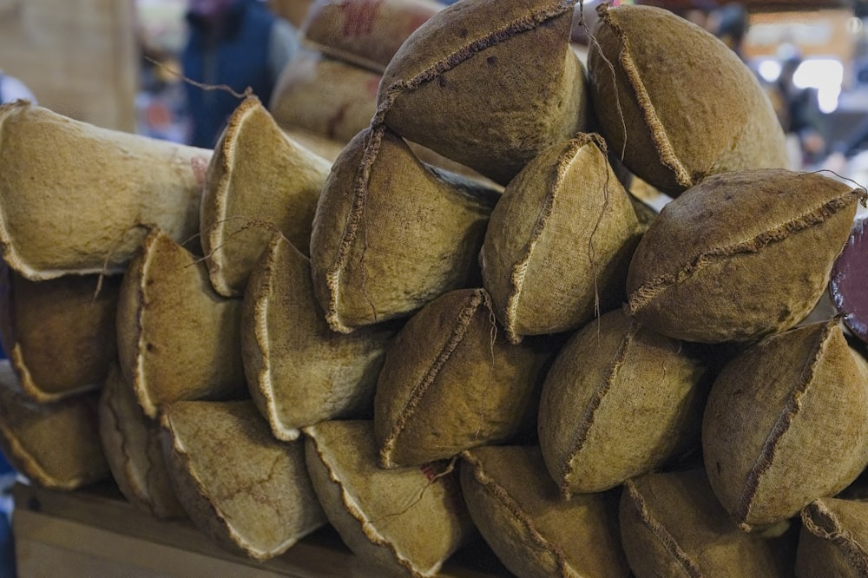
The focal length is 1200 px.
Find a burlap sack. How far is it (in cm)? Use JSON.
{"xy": [739, 254], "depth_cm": 107.5}
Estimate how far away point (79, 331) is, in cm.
137.1
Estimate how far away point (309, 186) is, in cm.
133.6
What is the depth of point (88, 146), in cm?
130.6
